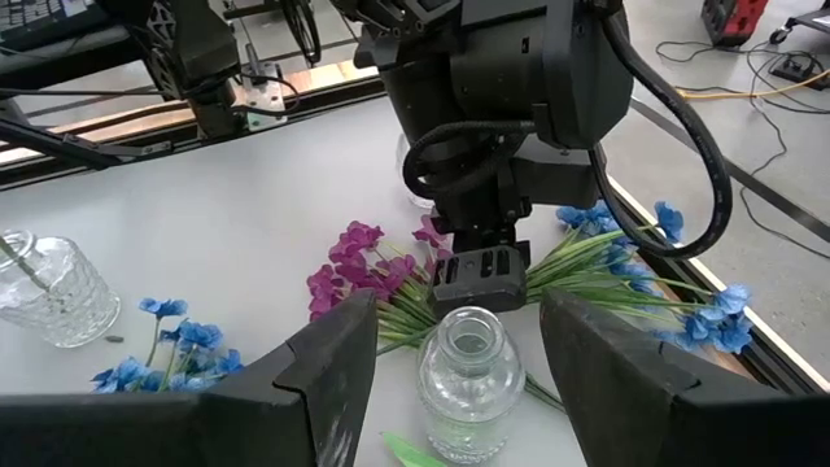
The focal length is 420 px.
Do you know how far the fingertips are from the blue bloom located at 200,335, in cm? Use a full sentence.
Right now, the blue bloom located at 200,335 is 29.3 cm from the gripper tips.
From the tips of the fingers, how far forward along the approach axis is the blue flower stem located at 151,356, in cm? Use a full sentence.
For the fingertips to be even with the blue flower stem located at 151,356, the arm must advance 19.8 cm.
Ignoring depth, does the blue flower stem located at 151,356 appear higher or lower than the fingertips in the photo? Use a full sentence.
The blue flower stem located at 151,356 is lower in the photo.
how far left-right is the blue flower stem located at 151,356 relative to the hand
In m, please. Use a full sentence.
The left/right gap between the gripper fingers and the blue flower stem located at 151,356 measures 0.239 m left.
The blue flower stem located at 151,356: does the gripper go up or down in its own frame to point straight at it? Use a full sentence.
In the gripper frame, the vertical direction toward the blue flower stem located at 151,356 is down.
